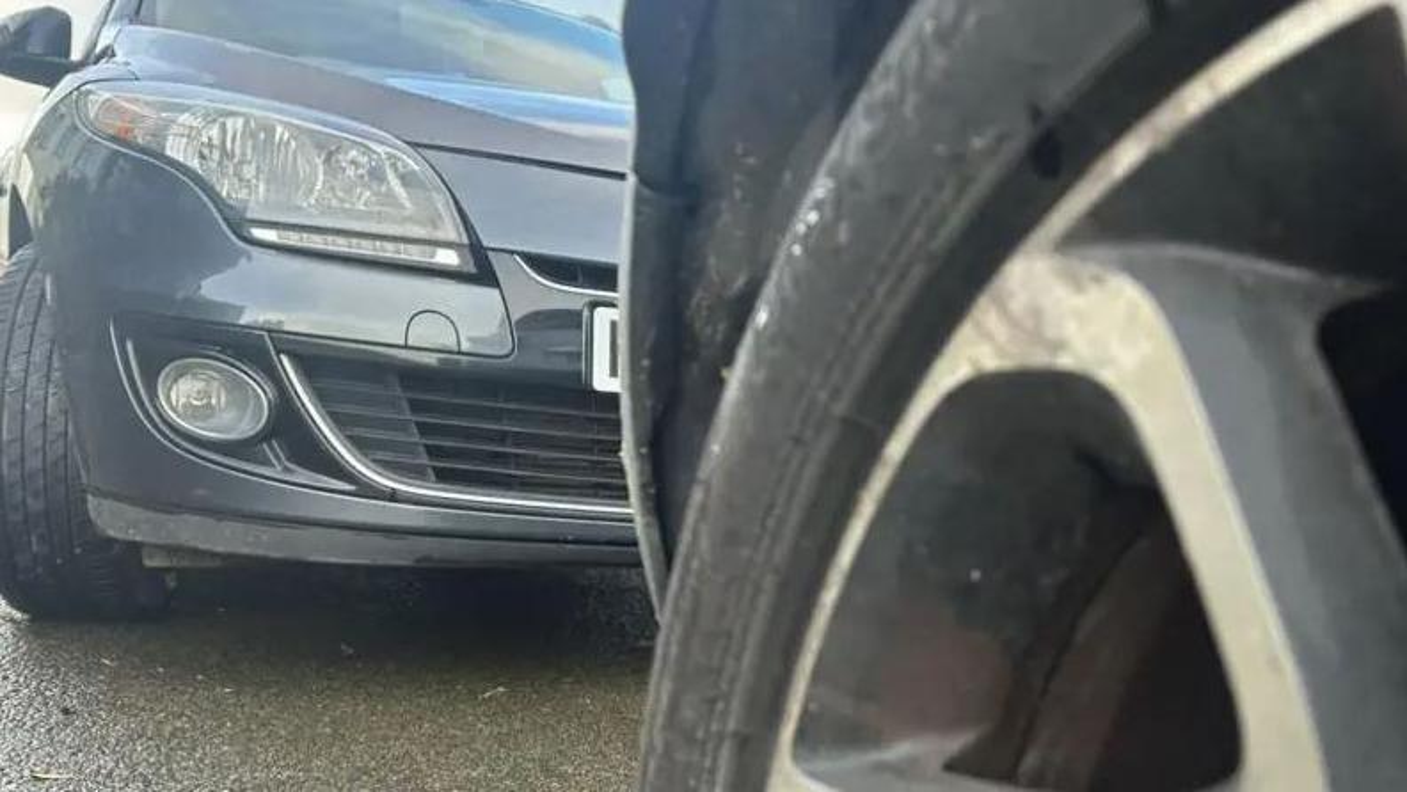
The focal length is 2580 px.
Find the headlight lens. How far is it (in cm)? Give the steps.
Location: (290, 176)
Opposite edges: (80, 98), (464, 240)
Span in pixels = sqrt((464 - 80)^2 + (240 - 98)^2) = 409 px
Actual span ≈ 52.4 cm
Distance = focal length * actual span / span in pixels = 2580 * 52.4 / 409 = 330.5 cm
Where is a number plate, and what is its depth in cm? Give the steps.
Location: (604, 350)
Opposite edges: (604, 308), (604, 391)
Span in pixels = 391 - 308 = 83 px
Actual span ≈ 10.8 cm
Distance = focal length * actual span / span in pixels = 2580 * 10.8 / 83 = 335.7 cm
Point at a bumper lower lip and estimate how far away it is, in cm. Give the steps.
Location: (340, 544)
Opposite edges: (95, 522), (638, 560)
Span in pixels = sqrt((638 - 95)^2 + (560 - 522)^2) = 544 px
Actual span ≈ 69.7 cm
Distance = focal length * actual span / span in pixels = 2580 * 69.7 / 544 = 330.6 cm
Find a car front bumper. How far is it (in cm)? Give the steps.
Location: (272, 331)
Opposite edges: (38, 251), (629, 528)
Span in pixels = sqrt((629 - 38)^2 + (528 - 251)^2) = 653 px
Actual span ≈ 83.1 cm
Distance = focal length * actual span / span in pixels = 2580 * 83.1 / 653 = 328.3 cm
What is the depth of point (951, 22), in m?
1.908
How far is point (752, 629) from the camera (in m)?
2.033
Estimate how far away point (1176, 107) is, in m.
1.855
